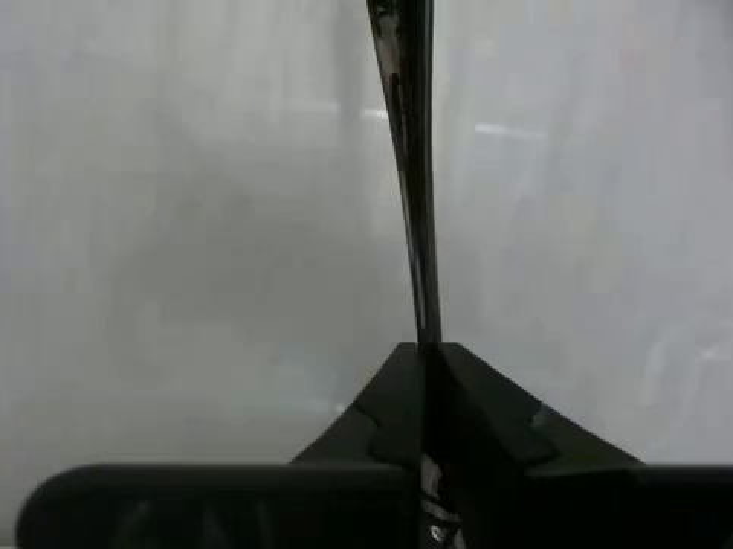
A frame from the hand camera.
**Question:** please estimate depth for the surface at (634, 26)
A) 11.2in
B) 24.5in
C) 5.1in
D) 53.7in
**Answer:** C)

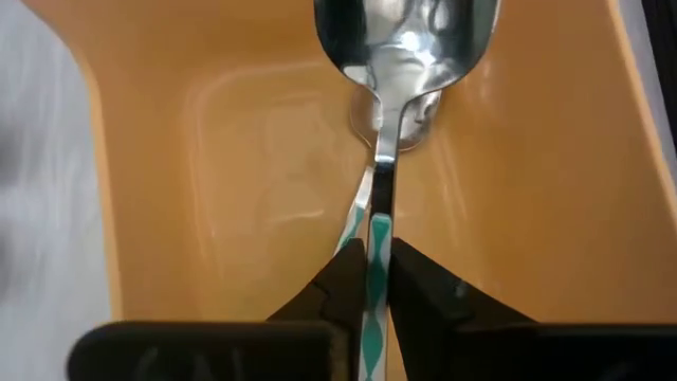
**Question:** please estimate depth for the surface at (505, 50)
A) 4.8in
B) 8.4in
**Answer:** A)

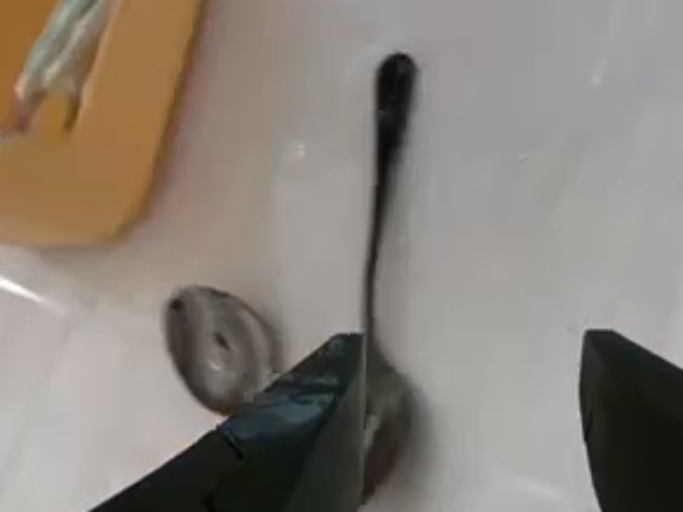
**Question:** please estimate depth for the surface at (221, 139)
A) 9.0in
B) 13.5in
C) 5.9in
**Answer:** B)

